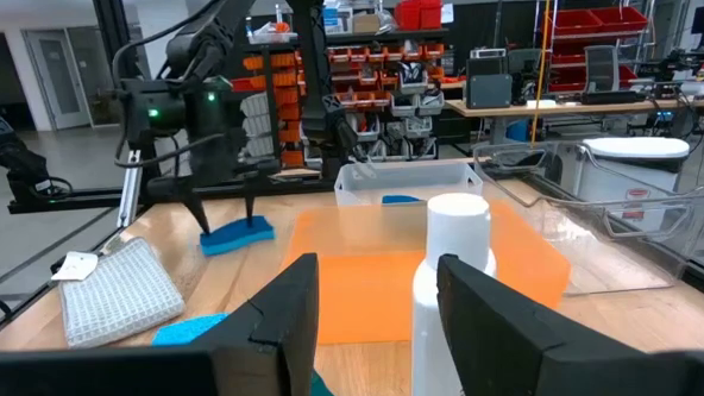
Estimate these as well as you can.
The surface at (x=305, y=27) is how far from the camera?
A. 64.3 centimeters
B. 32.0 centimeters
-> A
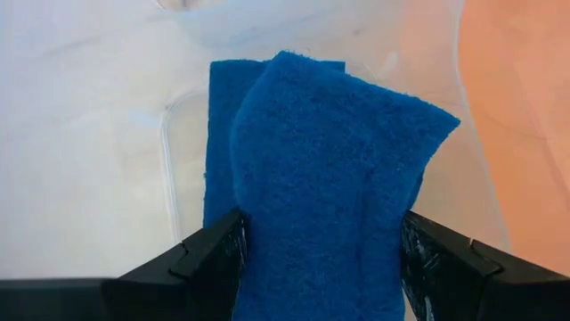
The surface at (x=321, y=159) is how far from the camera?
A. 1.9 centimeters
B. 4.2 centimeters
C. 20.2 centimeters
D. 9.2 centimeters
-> D
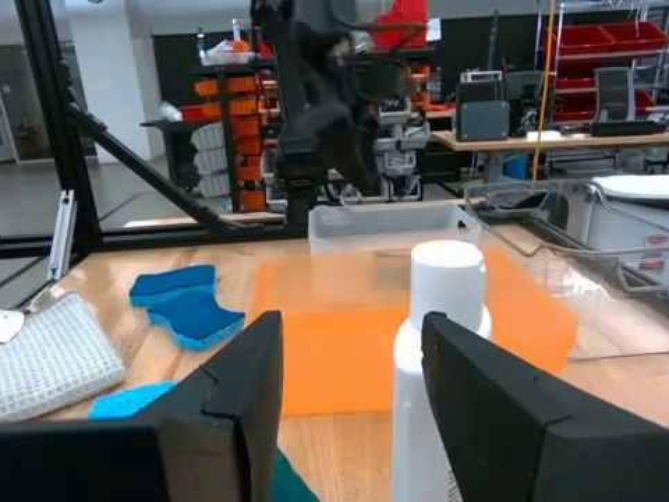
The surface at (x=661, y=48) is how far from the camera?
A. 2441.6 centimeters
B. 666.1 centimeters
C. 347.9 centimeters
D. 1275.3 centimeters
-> C
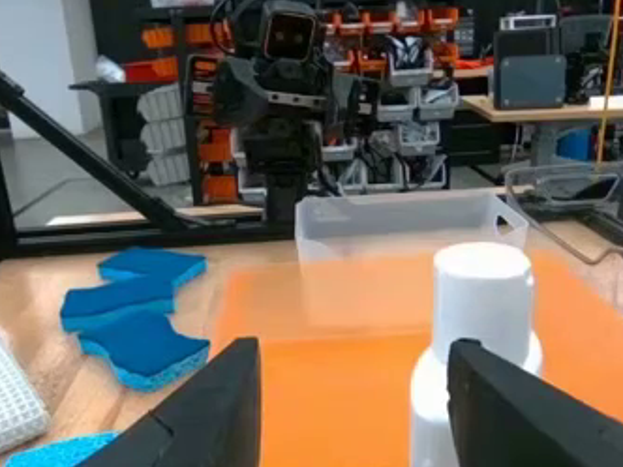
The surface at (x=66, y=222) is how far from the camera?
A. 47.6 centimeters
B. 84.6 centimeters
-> B
